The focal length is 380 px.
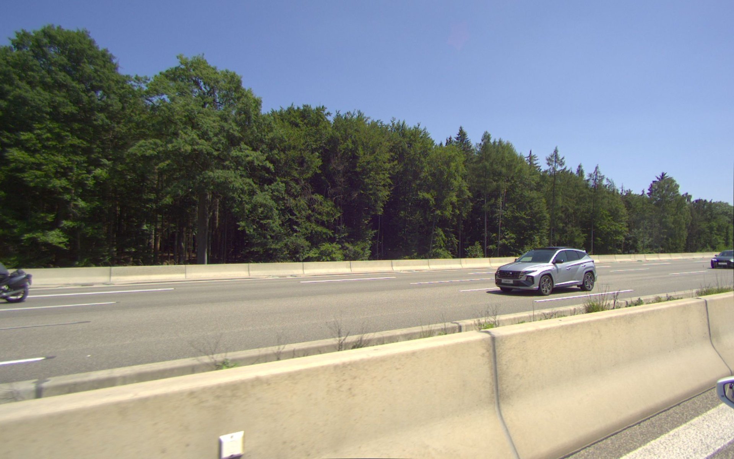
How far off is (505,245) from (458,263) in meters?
48.0

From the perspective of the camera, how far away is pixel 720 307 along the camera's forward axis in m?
4.66

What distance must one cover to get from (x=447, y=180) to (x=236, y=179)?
117 ft

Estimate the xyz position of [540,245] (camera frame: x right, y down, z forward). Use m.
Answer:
(33.52, 2.54, 73.79)

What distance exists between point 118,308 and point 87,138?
116ft

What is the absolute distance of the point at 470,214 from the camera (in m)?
79.0

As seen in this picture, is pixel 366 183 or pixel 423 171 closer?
pixel 366 183

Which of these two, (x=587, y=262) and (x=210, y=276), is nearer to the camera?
(x=587, y=262)

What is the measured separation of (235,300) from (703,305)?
11229 millimetres

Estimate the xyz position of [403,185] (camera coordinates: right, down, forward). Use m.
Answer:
(6.15, -8.15, 67.72)

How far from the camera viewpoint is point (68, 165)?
38221 mm

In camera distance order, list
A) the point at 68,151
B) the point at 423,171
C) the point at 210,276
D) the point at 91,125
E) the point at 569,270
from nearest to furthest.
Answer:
the point at 569,270, the point at 210,276, the point at 68,151, the point at 91,125, the point at 423,171

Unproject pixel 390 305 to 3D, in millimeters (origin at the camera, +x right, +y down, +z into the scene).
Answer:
(609, 2027, 10843)

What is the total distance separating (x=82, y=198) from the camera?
3687 cm

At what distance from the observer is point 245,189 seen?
37654mm

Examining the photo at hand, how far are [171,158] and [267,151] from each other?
10712mm

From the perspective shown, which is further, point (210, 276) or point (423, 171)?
point (423, 171)

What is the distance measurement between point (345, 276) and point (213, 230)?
163 feet

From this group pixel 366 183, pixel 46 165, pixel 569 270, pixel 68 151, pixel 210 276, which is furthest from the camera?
pixel 366 183

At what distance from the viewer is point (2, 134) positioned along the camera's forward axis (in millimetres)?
34043

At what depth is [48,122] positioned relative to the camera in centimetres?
3488

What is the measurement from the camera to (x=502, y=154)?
7255 centimetres

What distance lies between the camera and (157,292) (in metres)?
14.5
